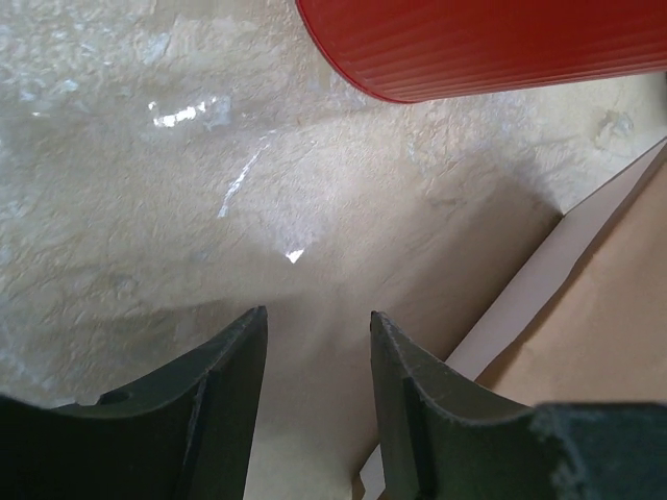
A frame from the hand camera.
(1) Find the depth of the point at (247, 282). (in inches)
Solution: 6.3 in
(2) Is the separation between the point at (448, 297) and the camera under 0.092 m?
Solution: Nope
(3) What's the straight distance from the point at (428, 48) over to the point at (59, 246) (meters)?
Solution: 0.127 m
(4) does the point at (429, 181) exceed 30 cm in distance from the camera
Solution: Nope
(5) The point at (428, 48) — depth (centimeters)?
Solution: 11.8 cm
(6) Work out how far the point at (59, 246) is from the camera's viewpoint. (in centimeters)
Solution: 12.5 cm
